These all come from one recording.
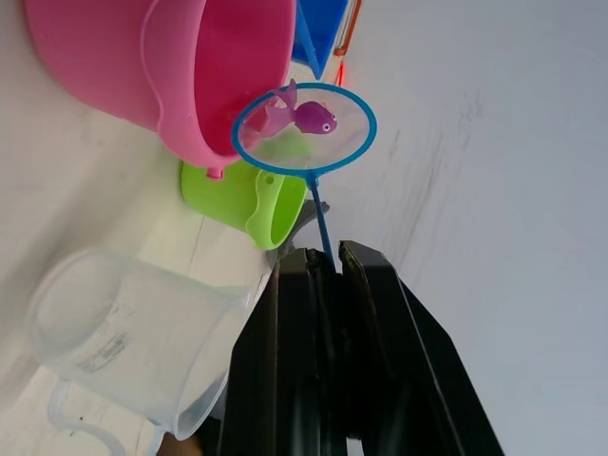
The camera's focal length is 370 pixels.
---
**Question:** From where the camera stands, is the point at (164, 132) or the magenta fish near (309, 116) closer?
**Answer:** the point at (164, 132)

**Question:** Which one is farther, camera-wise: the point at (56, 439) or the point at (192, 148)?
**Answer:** the point at (56, 439)

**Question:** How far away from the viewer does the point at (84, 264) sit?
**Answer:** roughly 0.223 m

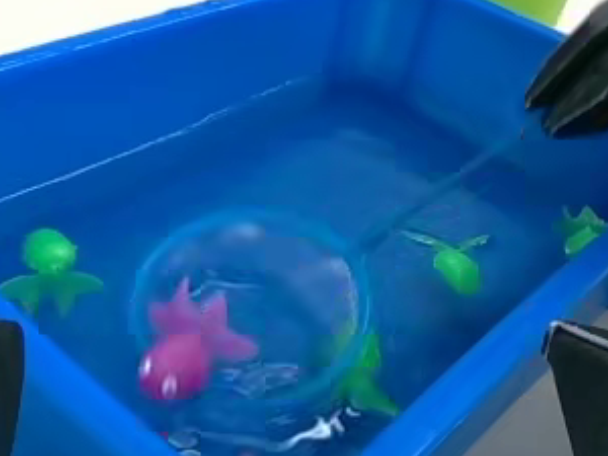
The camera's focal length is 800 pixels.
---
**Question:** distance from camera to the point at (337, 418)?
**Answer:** roughly 0.232 m

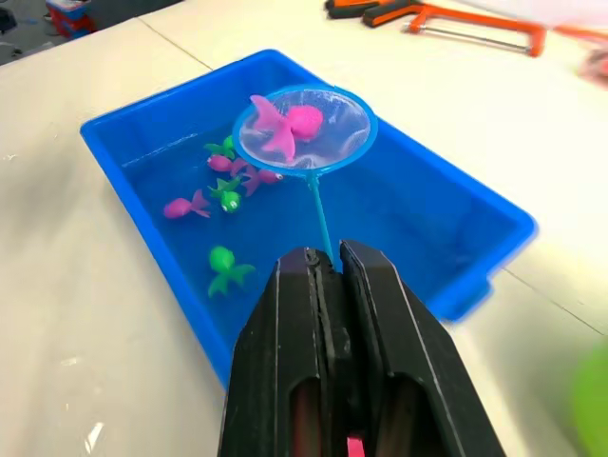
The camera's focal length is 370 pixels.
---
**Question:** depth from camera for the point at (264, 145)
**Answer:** roughly 0.184 m

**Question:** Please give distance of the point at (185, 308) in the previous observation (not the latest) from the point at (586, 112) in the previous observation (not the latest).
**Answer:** roughly 0.138 m

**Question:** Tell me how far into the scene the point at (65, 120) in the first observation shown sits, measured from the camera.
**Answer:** roughly 0.190 m

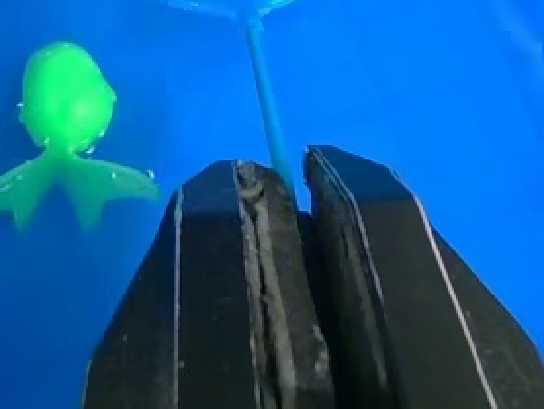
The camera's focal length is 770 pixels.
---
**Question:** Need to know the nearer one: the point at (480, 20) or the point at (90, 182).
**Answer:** the point at (90, 182)

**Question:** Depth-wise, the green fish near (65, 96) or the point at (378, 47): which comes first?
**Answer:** the green fish near (65, 96)

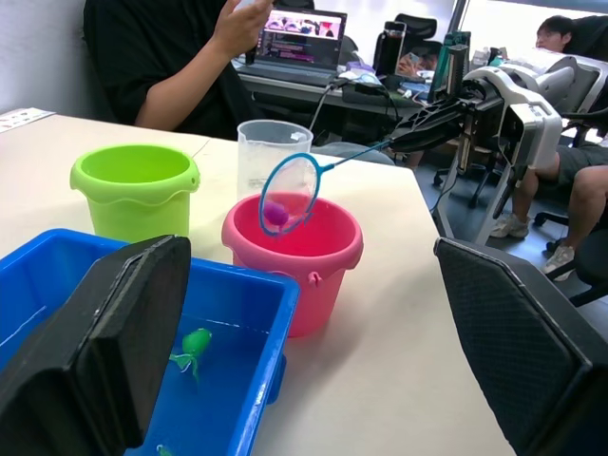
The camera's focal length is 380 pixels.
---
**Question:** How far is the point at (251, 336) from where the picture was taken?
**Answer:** roughly 0.300 m

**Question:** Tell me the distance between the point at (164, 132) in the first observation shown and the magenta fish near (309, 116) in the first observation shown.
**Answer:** roughly 0.075 m

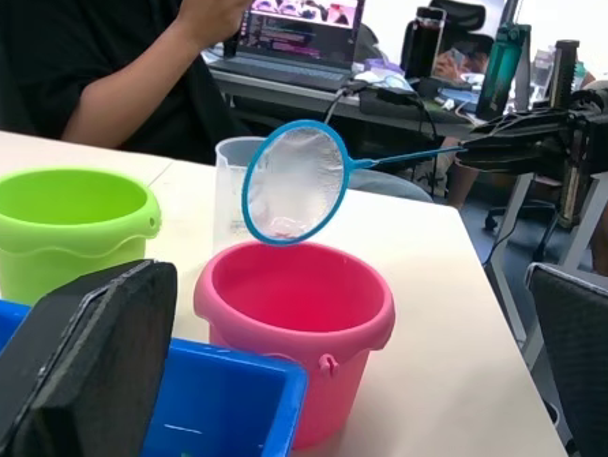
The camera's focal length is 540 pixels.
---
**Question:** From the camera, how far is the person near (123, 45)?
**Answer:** roughly 0.921 m

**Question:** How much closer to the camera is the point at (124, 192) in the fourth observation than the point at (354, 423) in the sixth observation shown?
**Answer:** 0.197 m

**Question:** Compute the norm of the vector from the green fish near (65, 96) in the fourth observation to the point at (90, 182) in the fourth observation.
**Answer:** roughly 0.017 m

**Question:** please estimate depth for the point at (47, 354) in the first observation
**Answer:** roughly 0.206 m

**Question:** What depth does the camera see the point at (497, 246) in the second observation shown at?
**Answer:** roughly 0.332 m

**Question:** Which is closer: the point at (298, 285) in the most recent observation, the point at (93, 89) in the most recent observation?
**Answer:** the point at (298, 285) in the most recent observation

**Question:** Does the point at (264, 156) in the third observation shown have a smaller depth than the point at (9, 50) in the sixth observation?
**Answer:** yes

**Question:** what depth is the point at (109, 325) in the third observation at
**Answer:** roughly 0.259 m

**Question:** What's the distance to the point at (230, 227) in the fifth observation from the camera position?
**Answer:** roughly 0.301 m

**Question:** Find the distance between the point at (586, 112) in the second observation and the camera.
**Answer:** roughly 0.253 m

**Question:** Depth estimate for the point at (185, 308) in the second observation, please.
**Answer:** roughly 0.244 m

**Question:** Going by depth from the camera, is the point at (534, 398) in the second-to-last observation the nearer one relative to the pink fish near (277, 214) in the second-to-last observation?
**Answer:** yes

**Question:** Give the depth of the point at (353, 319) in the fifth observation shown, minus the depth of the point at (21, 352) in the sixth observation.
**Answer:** 0.295 m

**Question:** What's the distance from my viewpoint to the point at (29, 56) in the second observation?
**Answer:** roughly 0.258 m

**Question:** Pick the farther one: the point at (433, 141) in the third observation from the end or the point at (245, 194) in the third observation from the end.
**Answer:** the point at (433, 141) in the third observation from the end

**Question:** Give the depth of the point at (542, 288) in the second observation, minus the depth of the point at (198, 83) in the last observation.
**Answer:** -0.843 m

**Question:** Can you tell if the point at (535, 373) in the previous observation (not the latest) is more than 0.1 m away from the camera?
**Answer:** no

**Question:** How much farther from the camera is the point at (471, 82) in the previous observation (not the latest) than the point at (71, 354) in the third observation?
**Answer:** 0.086 m

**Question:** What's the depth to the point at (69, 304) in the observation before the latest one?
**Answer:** roughly 0.063 m

